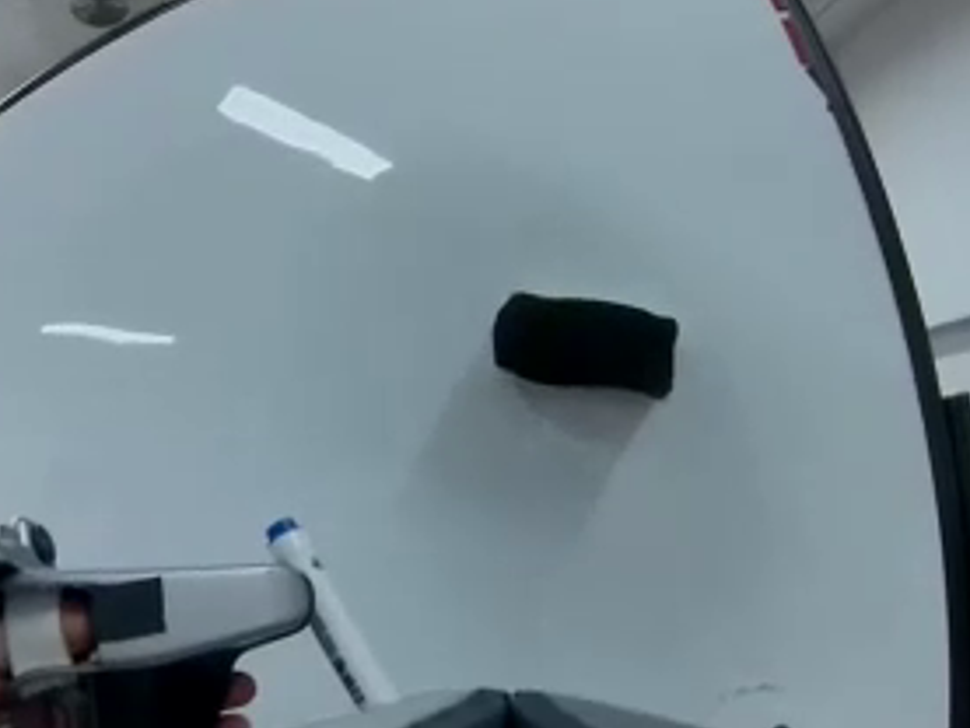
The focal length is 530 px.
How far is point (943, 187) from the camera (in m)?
1.995
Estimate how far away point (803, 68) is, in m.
0.359
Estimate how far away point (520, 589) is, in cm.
35.6
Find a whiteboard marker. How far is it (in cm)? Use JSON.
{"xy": [348, 656], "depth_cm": 18.8}
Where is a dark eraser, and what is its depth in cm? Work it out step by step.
Position in the image: (572, 344)
Edges: (493, 335), (674, 354)
Size in the image = √((674 − 493)² + (354 − 335)²) = 182 px
True size ≈ 11.6 cm
Distance from the camera = focal length × true size / size in the image = 530 × 11.6 / 182 = 33.8 cm
